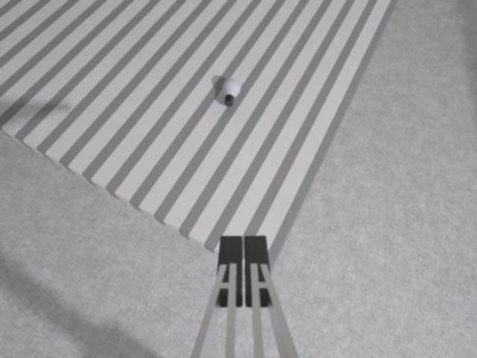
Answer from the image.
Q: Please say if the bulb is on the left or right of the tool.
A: Left.
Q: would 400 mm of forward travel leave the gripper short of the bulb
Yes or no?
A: No.
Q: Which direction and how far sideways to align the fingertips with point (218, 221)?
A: 26 mm left.
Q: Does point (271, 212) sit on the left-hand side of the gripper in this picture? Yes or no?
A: No.
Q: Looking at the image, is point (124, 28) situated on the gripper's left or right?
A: Left.
